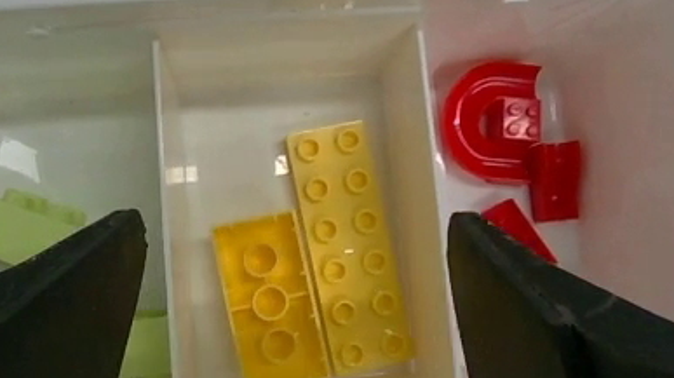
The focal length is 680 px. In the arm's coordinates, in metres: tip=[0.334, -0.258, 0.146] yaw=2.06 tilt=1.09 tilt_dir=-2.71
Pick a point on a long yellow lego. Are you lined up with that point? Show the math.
Long yellow lego: pixel (345, 222)
Where the gripper would land if it went straight down: (284, 253)
Error right in the image ≈ 0.024 m
Error up in the image ≈ 0.012 m
Image right, in the arm's axes = (cos(yaw), sin(yaw)) = (cos(2.06), sin(2.06)) = (-0.470, 0.883)
Image up, in the arm's axes = (-sin(yaw), cos(yaw)) = (-0.883, -0.470)
Move = error right × image right + error up × image up = 0.024 × (-0.470, 0.883) + 0.012 × (-0.883, -0.470) = (-0.022, 0.016) m
Target = tip + move = (0.334, -0.258) + (-0.022, 0.016) = (0.312, -0.242) m
Distance to move = √((-0.022)² + 0.016²) = 0.027 m
Lined up (within 0.02 m)? 0.027 ≥ 0.02, so no
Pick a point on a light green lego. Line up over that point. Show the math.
Light green lego: pixel (147, 359)
Where the gripper would land if it went straight down: (284, 253)
Error right in the image ≈ -0.047 m
Error up in the image ≈ -0.036 m
Image right, in the arm's axes = (cos(yaw), sin(yaw)) = (cos(2.06), sin(2.06)) = (-0.470, 0.883)
Image up, in the arm's axes = (-sin(yaw), cos(yaw)) = (-0.883, -0.470)
Move = error right × image right + error up × image up = -0.047 × (-0.470, 0.883) + (-0.036) × (-0.883, -0.470) = (0.054, -0.025) m
Target = tip + move = (0.334, -0.258) + (0.054, -0.025) = (0.388, -0.283) m
Distance to move = √(0.054² + (-0.025)²) = 0.060 m
Lined up before the move (within 0.02 m)? 0.060 ≥ 0.02, so no
